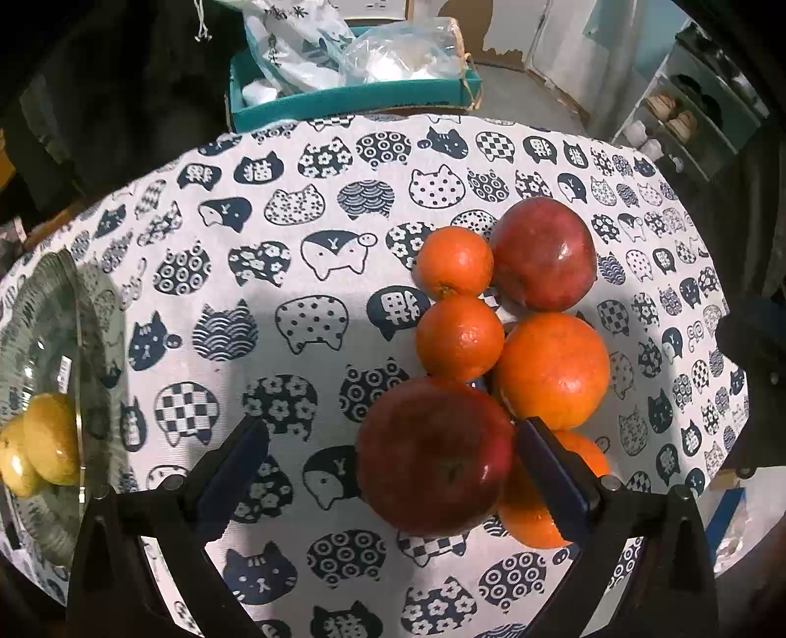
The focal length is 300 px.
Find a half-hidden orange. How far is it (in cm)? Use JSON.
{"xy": [536, 516], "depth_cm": 10.3}
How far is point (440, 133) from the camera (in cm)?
21.2
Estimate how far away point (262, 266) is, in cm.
17.0
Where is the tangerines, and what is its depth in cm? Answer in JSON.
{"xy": [460, 339], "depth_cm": 13.9}
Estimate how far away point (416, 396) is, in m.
0.110
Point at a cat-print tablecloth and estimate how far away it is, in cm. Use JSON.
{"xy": [305, 275], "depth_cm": 17.3}
